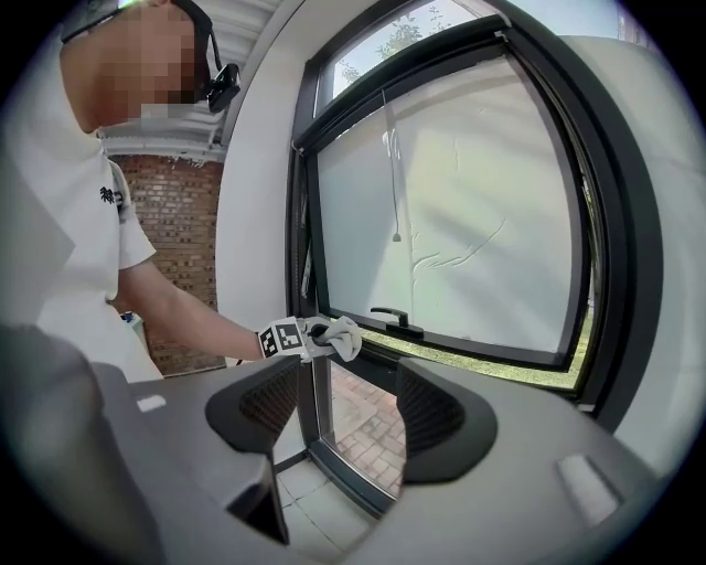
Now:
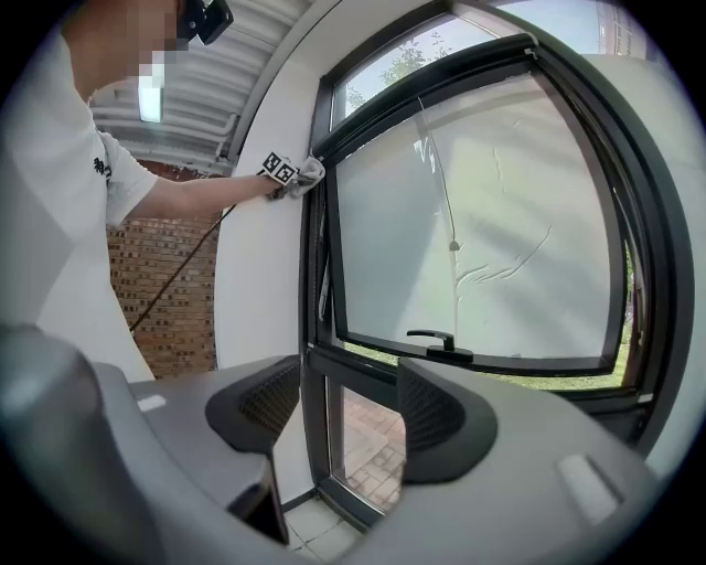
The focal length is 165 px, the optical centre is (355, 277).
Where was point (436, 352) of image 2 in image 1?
[393, 327]
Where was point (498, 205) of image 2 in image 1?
[453, 196]
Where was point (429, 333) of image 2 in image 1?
[387, 311]
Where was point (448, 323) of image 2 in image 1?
[405, 303]
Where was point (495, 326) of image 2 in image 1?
[446, 308]
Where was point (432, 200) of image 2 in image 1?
[396, 190]
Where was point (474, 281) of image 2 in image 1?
[428, 267]
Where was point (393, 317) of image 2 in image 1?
[363, 296]
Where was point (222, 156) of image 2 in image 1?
[215, 142]
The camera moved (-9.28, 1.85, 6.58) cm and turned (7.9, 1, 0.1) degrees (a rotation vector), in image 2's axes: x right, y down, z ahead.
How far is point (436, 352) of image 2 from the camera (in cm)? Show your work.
Same point in image 1: (393, 327)
Lens distortion: too large to triangulate
Depth: about 34.5 cm
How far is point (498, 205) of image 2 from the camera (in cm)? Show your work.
Same point in image 1: (453, 196)
Lens distortion: too large to triangulate
Depth: about 27.4 cm
